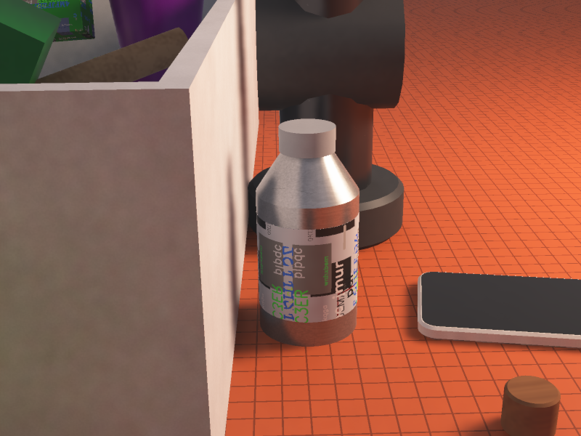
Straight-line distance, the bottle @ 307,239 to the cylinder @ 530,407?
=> 13.4 cm
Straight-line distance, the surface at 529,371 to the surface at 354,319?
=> 9.7 cm
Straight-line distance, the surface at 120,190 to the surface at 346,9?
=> 28.4 cm
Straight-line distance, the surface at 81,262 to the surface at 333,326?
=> 18.9 cm
